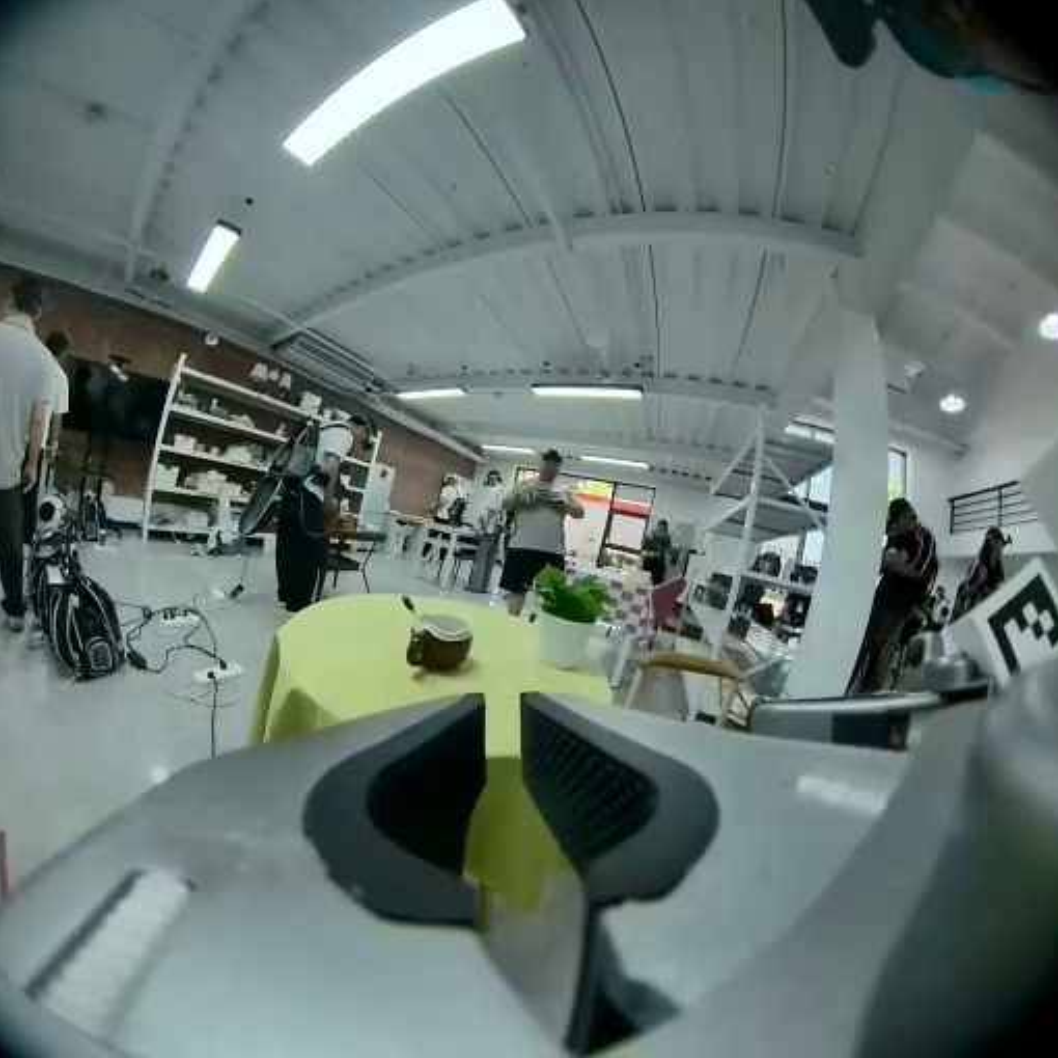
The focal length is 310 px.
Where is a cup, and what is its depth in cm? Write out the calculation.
Location: (440, 648)
Opposite edges: (433, 668), (447, 614)
Span in pixels = sqrt((447 - 433)**2 + (668 - 614)**2) = 56 px
True span ~ 8.4 cm
Depth = focal length * true span / span in pixels = 310 * 8.4 / 56 = 46.5 cm
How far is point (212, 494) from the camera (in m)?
2.722
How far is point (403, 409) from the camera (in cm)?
486.7
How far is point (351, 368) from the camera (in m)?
3.748
